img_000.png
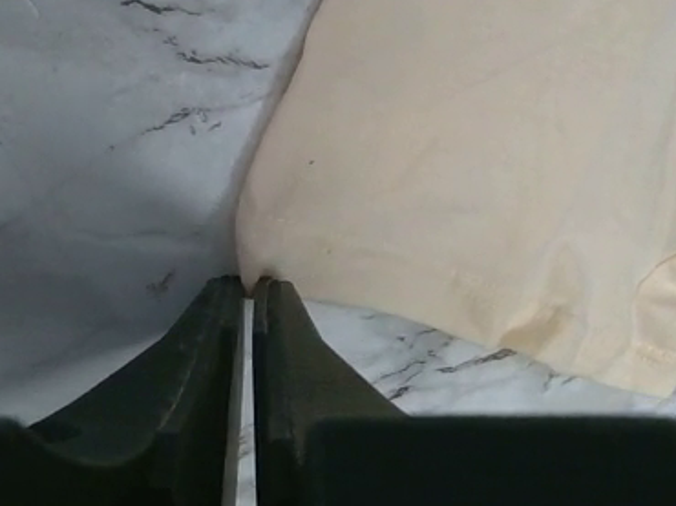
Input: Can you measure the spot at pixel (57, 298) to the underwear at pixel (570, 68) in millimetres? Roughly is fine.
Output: 128
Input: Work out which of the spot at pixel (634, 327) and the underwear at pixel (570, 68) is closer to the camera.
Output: underwear at pixel (570, 68)
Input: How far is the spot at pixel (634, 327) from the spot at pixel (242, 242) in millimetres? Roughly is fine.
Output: 147
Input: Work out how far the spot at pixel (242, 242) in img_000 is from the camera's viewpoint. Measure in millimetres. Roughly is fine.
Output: 148
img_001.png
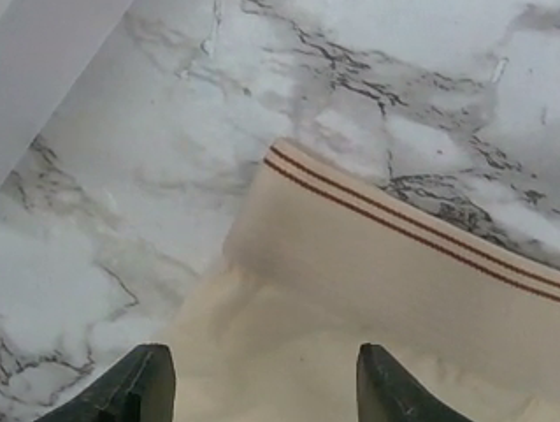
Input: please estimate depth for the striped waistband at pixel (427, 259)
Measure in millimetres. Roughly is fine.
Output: 190
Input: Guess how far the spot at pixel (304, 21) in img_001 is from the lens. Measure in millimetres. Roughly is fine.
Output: 182
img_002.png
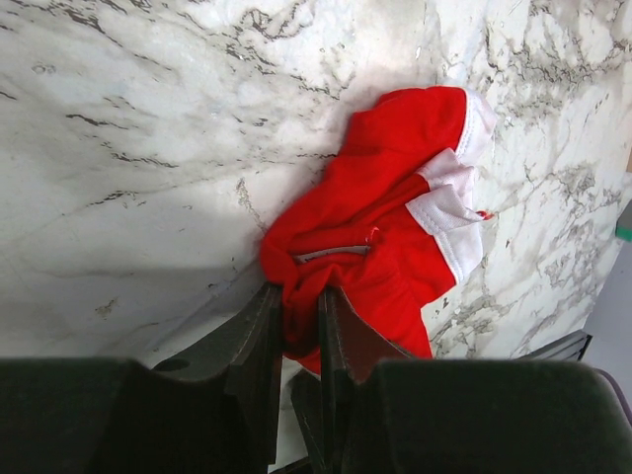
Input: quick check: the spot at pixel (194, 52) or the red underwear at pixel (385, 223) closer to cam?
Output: spot at pixel (194, 52)
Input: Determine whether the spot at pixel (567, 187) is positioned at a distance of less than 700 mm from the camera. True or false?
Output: True.
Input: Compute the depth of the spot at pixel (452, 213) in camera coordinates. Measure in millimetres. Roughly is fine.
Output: 156
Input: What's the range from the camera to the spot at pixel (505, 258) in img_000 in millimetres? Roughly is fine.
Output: 190
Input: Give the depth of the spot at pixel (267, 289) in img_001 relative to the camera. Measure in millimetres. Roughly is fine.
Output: 199
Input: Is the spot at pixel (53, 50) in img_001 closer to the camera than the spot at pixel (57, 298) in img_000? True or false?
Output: False.
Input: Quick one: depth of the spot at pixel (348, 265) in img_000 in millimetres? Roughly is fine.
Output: 166
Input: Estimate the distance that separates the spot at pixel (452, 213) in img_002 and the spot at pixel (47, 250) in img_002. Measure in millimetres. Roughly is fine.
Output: 138
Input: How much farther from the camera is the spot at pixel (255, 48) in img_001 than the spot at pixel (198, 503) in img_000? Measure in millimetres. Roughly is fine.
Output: 95
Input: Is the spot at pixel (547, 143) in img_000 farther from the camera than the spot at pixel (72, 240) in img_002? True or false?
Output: True.
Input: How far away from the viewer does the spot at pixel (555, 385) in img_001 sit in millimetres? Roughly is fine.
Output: 185
